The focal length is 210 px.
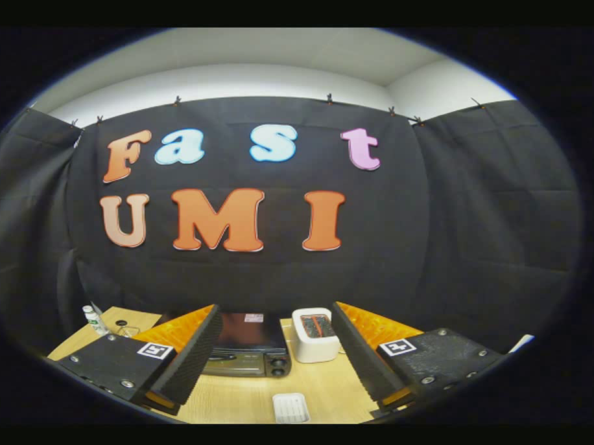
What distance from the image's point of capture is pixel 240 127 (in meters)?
0.819

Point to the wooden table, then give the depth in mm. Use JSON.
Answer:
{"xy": [322, 388], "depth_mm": 389}

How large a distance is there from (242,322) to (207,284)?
332mm

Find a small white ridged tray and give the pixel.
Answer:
(290, 407)

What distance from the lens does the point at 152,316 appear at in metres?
0.705

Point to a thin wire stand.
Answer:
[126, 332]

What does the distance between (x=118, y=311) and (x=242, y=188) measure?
36.77 inches

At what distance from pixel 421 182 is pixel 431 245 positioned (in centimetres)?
38.3

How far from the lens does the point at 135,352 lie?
0.053 metres

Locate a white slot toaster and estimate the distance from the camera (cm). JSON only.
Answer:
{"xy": [316, 335], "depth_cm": 50.8}

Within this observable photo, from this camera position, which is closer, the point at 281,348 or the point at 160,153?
the point at 281,348

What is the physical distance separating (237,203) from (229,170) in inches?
6.50

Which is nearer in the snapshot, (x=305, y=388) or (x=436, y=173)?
(x=305, y=388)

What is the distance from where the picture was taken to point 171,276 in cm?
76.4

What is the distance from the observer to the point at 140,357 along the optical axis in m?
0.051

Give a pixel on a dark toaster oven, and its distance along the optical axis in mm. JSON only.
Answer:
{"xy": [249, 350], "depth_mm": 405}

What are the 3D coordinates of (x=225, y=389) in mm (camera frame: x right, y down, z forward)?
(-169, 493, 352)

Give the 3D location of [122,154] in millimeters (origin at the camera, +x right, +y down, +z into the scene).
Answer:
(-829, -404, 715)

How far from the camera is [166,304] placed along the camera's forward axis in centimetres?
75.7

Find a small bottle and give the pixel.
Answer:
(95, 319)

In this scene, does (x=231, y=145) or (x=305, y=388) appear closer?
(x=305, y=388)

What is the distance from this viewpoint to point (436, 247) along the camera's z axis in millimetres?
940

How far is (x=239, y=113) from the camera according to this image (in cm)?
81.8
